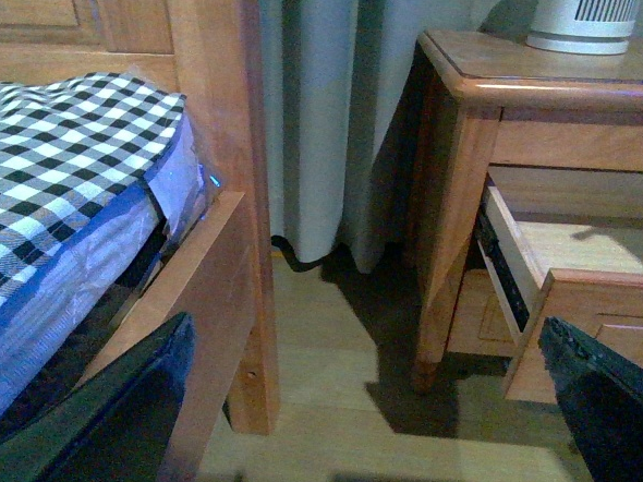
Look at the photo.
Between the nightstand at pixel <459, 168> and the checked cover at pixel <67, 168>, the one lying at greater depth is the nightstand.
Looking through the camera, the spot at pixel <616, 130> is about 44.3cm away.
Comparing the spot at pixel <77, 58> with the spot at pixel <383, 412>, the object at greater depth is the spot at pixel <383, 412>.
